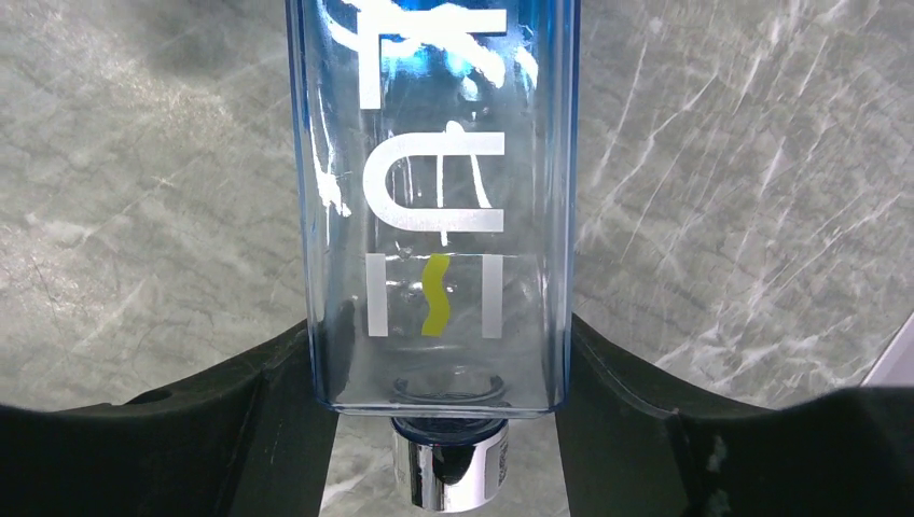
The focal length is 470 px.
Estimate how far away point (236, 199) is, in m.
0.150
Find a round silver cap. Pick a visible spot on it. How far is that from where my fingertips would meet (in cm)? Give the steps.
Where the fingertips would meet: at (447, 315), depth ≈ 14.9 cm
Round silver cap: at (448, 460), depth ≈ 11.9 cm
Forward = object depth − fingertip depth = 11.9 − 14.9 = -3.0 cm
Right of the fingertips ≈ 0.2 cm
Down from the fingertips ≈ 3.3 cm
Total distance = √(forward² + right² + down²) = √((-3.0)² + 0.2² + 3.3²) = 4.5 cm
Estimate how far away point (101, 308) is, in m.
0.145
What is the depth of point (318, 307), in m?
0.103
